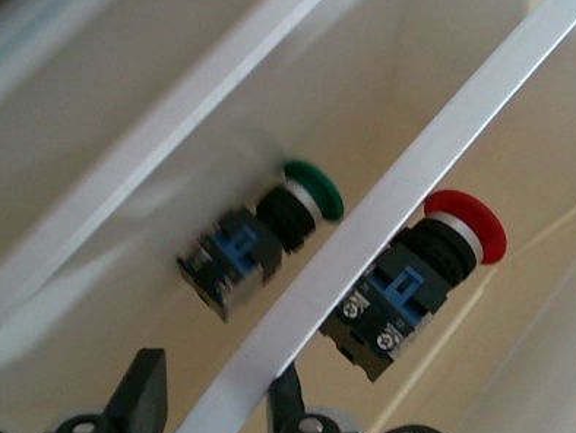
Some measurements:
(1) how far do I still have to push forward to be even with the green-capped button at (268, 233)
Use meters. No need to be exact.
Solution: 0.09 m
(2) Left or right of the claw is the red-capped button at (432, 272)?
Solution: right
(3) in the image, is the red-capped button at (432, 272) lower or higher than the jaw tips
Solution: higher
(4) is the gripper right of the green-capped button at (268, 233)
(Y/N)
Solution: N
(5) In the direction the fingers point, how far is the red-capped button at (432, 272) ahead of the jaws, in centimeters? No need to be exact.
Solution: 7 cm
